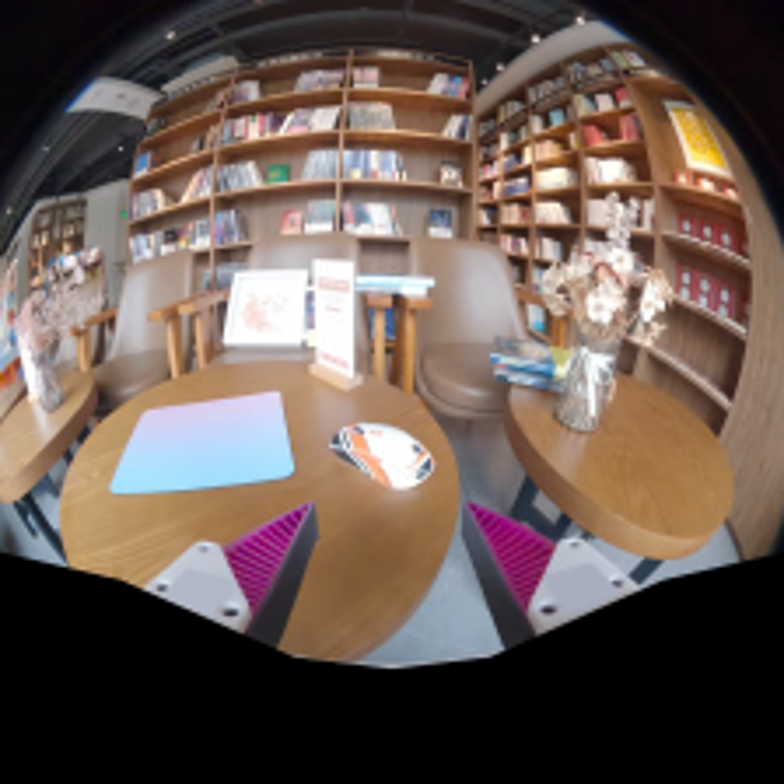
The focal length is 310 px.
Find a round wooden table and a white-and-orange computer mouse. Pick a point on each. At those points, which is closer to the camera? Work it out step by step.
Round wooden table: at (211, 526), depth ≈ 24.2 cm
White-and-orange computer mouse: at (383, 456), depth ≈ 32.5 cm
Depths: 24.2 < 32.5
Closer to the camera: round wooden table
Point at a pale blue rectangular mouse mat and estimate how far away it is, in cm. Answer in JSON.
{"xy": [204, 442], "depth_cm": 35.1}
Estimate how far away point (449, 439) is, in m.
1.401
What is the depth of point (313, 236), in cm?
103.5
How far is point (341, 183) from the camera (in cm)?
153.5
